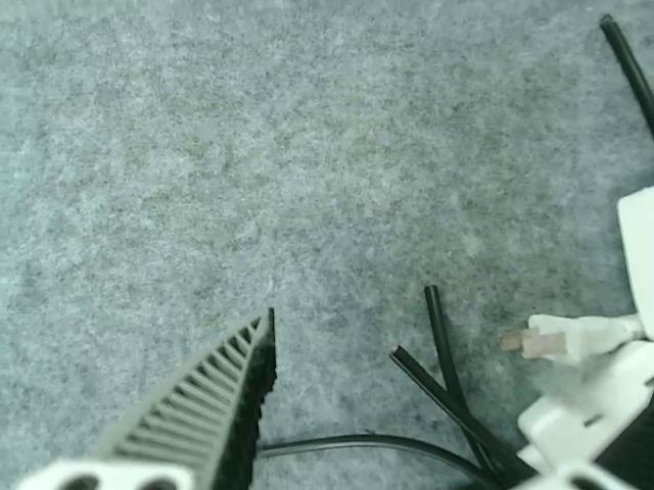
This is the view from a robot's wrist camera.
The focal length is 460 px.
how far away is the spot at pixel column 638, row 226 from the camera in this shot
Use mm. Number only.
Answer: 145
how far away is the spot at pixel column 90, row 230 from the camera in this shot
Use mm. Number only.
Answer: 175
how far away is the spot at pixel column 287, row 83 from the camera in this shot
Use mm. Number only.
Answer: 179
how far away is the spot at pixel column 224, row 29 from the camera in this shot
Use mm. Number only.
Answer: 185
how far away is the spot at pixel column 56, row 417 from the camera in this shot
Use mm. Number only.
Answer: 164
